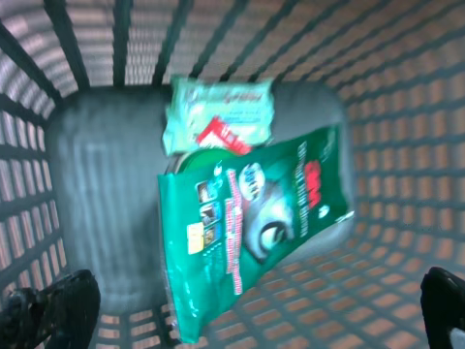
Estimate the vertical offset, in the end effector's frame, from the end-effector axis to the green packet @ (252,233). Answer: 102mm down
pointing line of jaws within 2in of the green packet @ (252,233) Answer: nope
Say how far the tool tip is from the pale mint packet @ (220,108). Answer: about 262mm
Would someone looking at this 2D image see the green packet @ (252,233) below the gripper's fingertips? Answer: nope
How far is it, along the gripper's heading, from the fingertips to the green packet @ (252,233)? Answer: about 164mm
